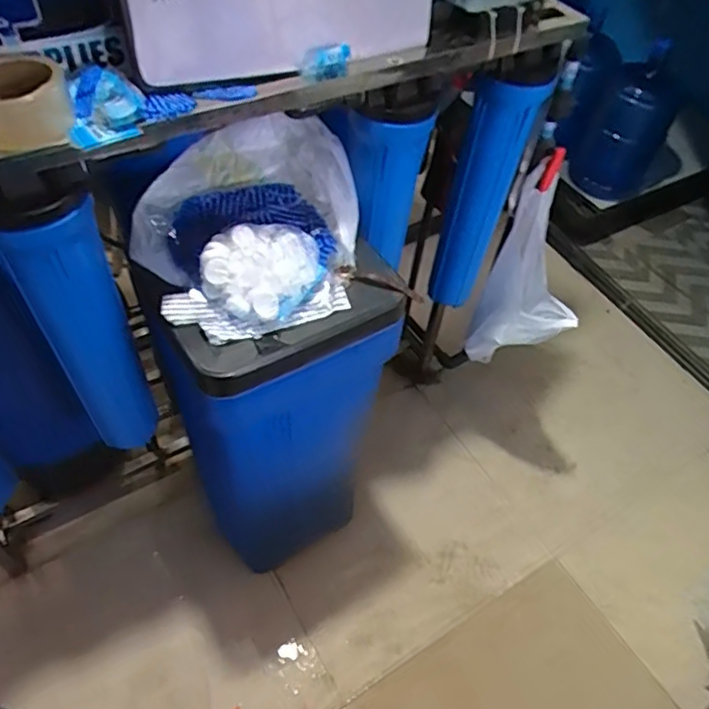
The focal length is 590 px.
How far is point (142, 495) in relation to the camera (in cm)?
147.1

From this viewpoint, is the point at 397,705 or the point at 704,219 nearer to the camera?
the point at 397,705

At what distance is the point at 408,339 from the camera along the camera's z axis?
1.65 meters

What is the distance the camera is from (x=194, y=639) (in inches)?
50.93

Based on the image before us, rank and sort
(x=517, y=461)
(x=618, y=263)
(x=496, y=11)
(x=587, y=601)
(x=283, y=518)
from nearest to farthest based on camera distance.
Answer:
(x=496, y=11) → (x=283, y=518) → (x=587, y=601) → (x=517, y=461) → (x=618, y=263)

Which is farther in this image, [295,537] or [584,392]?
[584,392]

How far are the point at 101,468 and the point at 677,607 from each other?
1.39 metres

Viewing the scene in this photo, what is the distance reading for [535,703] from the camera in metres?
1.27

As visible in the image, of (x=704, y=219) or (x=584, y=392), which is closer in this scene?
(x=584, y=392)

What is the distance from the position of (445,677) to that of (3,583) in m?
1.02

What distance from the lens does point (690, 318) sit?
1.99 metres

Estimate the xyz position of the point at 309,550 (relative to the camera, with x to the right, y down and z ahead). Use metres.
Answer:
(-0.112, 0.489, 1.473)

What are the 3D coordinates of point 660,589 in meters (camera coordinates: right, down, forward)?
(0.721, 0.555, 1.393)

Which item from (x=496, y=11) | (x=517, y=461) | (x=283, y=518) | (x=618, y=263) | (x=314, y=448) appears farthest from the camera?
(x=618, y=263)

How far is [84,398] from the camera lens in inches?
38.39

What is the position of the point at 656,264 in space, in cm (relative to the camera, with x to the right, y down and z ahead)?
(110.5, -33.0, 216.2)

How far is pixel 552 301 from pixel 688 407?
79.3 cm

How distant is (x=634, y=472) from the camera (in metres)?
1.59

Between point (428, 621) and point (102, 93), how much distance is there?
1.20 metres

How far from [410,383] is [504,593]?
0.63 metres

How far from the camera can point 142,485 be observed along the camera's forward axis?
1480mm

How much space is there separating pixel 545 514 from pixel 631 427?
0.39 m

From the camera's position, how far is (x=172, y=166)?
918mm
